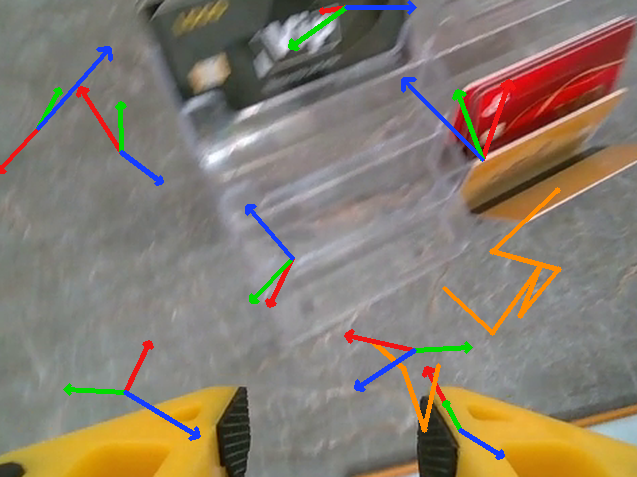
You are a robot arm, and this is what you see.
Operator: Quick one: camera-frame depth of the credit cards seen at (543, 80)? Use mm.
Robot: 216 millimeters
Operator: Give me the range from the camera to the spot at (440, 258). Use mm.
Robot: 264 millimeters
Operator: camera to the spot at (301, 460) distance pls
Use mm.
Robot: 237 millimeters
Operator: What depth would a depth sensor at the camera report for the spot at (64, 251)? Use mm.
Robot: 247 millimeters
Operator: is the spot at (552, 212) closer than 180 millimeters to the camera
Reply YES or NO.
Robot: NO
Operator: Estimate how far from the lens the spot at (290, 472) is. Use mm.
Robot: 236 millimeters
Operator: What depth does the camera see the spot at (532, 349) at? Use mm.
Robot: 259 millimeters
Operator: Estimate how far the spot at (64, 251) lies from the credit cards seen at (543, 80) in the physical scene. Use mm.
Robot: 225 millimeters
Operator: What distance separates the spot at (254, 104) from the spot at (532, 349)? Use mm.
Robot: 178 millimeters
